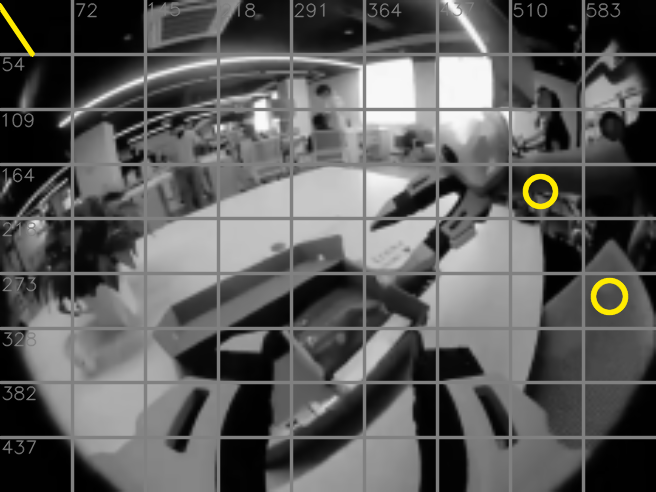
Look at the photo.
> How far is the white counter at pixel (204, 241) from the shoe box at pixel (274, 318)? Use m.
0.48 m
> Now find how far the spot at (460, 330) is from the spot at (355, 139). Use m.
4.35 m
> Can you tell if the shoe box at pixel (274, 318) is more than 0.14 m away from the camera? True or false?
true
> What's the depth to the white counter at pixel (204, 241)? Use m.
0.60 m
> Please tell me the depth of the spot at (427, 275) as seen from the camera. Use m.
0.39 m
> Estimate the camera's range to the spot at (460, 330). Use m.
0.29 m
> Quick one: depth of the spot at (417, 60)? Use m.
3.55 m
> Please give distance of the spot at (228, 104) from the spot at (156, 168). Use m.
2.62 m
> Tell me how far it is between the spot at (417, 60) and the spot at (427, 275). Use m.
5.52 m
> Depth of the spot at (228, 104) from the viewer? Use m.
2.52 m
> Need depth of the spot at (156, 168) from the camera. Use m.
3.42 m
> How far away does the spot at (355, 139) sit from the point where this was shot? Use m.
4.08 m
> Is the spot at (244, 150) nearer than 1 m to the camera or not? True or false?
false
